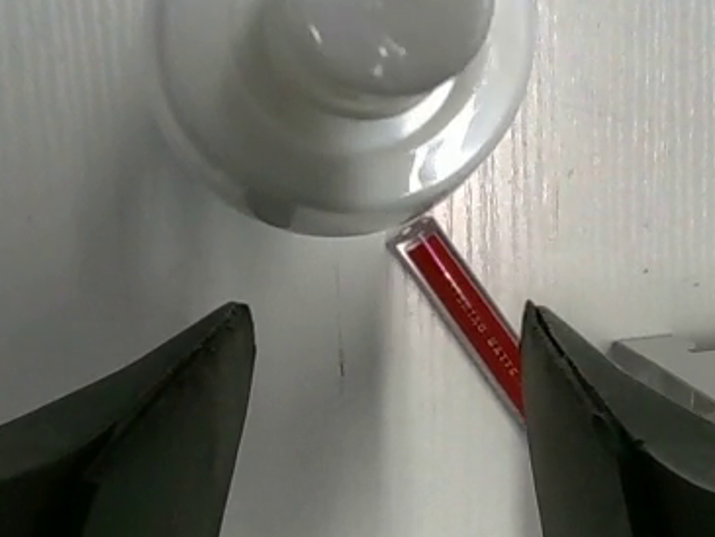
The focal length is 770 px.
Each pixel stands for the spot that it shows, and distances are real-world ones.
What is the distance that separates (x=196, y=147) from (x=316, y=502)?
17.0cm

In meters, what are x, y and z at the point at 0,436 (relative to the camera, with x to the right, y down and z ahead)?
(-0.040, 0.019, 0.089)

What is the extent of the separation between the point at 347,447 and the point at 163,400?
0.126m

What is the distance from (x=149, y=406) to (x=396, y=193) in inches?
1.80

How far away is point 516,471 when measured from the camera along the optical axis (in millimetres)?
228

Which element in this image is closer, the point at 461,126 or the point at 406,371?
the point at 461,126

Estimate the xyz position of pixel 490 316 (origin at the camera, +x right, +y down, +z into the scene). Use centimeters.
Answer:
(3.7, 1.3, 20.9)

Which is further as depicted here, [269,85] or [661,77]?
[661,77]

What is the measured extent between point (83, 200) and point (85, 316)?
0.099ft

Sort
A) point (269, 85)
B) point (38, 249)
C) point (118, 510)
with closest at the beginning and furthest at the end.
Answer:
point (269, 85), point (118, 510), point (38, 249)

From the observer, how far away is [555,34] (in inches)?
8.14

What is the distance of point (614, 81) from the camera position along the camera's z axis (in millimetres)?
211

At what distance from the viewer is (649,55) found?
0.693 feet

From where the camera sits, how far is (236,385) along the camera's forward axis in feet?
0.457

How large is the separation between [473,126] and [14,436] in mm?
61

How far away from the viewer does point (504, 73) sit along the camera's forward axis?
0.231ft

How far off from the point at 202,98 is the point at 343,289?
146mm

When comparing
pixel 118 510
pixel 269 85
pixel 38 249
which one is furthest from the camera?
pixel 38 249

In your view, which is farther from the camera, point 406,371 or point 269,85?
point 406,371

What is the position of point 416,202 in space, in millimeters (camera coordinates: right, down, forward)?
(6, -6, 74)

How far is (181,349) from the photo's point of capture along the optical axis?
0.398ft

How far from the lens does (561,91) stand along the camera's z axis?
0.210m

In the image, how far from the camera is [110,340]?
0.678 ft
